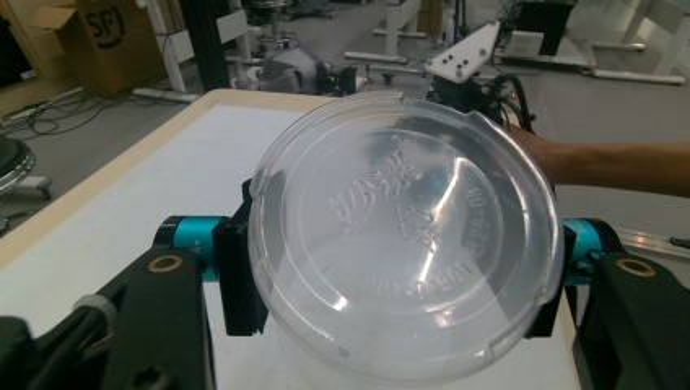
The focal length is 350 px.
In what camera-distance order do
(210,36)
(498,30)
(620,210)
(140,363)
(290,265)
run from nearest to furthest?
(140,363), (290,265), (498,30), (210,36), (620,210)

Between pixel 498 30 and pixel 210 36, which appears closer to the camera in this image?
pixel 498 30

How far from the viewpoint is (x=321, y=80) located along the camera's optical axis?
201.1 cm

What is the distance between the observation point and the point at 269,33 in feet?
10.113

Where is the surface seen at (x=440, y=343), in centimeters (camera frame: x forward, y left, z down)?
(7.7, -2.1, 3.3)

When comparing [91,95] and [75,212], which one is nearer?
[75,212]

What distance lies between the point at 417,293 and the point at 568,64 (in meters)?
3.380

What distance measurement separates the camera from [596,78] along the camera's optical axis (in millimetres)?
2683

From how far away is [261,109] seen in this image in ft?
1.998

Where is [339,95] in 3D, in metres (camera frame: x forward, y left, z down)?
(1.959, 0.034, -0.555)

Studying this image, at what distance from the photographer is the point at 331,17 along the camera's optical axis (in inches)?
154.67

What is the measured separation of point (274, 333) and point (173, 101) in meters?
2.356

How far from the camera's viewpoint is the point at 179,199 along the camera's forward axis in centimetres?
41.8

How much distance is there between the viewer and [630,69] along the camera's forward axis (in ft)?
8.943

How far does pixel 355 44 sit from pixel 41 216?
2.971 meters

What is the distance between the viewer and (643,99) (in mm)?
2368

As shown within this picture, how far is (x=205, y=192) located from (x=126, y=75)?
2.355m
